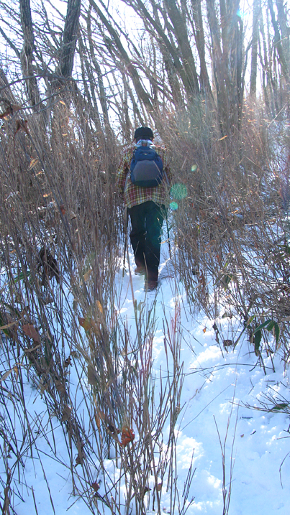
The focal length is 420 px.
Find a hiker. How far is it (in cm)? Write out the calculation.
Pixel: (145, 200)
Edges: (142, 127), (148, 289)
Span in the image = √((148 − 142)² + (289 − 127)²) = 162 px
Physical span ≈ 171.6 cm
Depth = focal length × physical span / span in the image = 420 × 171.6 / 162 = 444.9 cm
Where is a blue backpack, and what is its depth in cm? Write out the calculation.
Pixel: (146, 167)
Edges: (143, 146), (148, 187)
Span in the image = √((148 − 143)² + (187 − 146)²) = 41 px
Physical span ≈ 40.4 cm
Depth = focal length × physical span / span in the image = 420 × 40.4 / 41 = 413.9 cm
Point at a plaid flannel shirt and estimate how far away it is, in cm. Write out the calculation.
Pixel: (137, 191)
Edges: (119, 165), (168, 200)
Span in the image = √((168 − 119)² + (200 − 165)²) = 60 px
Physical span ≈ 64.2 cm
Depth = focal length × physical span / span in the image = 420 × 64.2 / 60 = 449.4 cm
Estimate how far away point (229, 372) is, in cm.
296.2
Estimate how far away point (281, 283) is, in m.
2.651
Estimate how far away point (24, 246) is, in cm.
255.2
